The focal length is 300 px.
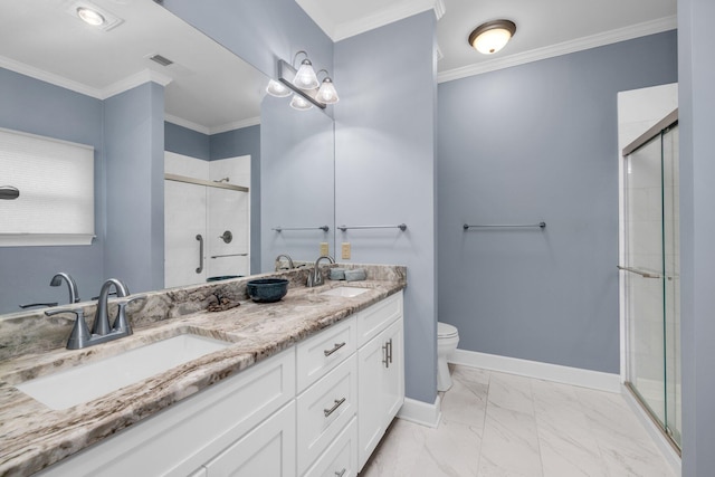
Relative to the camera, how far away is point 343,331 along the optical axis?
1262mm

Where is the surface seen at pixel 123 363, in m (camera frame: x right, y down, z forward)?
(-0.68, 0.36, 0.88)

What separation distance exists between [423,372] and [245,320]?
1267 mm

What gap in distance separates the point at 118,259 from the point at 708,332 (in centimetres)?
210

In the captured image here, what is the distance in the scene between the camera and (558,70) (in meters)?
2.42

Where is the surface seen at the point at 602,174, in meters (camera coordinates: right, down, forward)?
(1.85, -0.48, 2.28)

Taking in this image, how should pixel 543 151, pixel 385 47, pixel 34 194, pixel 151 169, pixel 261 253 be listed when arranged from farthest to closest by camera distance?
pixel 543 151 → pixel 385 47 → pixel 261 253 → pixel 151 169 → pixel 34 194

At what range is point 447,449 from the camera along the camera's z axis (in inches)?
64.6

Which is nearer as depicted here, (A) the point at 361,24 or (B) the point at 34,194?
(B) the point at 34,194

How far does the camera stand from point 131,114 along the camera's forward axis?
1040 mm

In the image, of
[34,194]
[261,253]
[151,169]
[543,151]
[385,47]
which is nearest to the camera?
[34,194]

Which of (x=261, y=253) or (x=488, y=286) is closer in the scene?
(x=261, y=253)

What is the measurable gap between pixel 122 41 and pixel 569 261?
2.93m

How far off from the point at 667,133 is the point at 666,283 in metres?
0.86

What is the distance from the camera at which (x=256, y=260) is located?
1.62 meters

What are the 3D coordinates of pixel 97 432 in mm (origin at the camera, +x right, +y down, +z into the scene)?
(-424, 317, 494)

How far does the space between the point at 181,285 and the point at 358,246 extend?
3.82ft

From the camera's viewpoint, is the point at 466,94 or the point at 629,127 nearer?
the point at 629,127

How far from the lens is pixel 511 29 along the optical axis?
2.19 m

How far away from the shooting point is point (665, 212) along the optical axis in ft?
5.93

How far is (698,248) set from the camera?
3.60 ft

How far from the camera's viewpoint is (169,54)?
3.85ft

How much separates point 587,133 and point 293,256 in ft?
7.85
